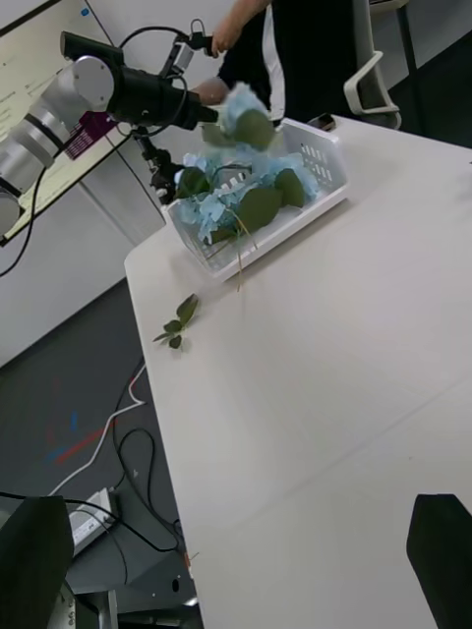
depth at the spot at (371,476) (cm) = 42.8
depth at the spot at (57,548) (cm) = 9.6
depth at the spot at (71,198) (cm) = 230.0
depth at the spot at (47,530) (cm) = 9.2
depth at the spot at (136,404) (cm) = 184.1
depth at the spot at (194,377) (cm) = 67.1
